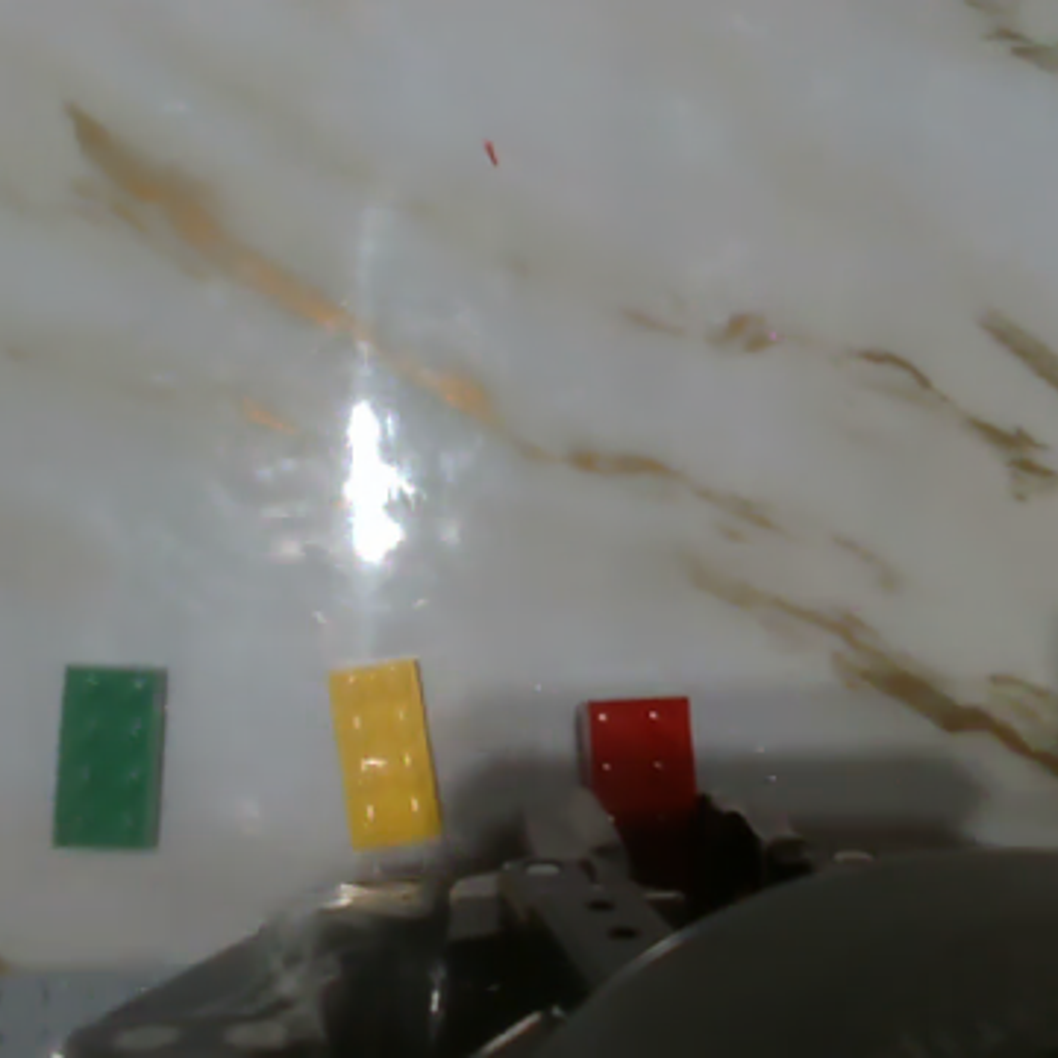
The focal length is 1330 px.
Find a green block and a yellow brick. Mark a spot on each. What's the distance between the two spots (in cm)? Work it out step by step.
Green block: pixel (116, 695), depth ≈ 23.2 cm
Yellow brick: pixel (389, 783), depth ≈ 23.3 cm
Difference across the image ≈ 5.0 cm
Depth difference = 23.3 − 23.2 = 0.1 cm
Straight-line distance = √(difference across the image² + depth difference²) = √(5.0² + 0.1²) = 5.0 cm
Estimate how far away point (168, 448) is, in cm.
24.2
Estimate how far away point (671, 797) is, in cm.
21.2
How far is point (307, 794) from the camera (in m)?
0.24
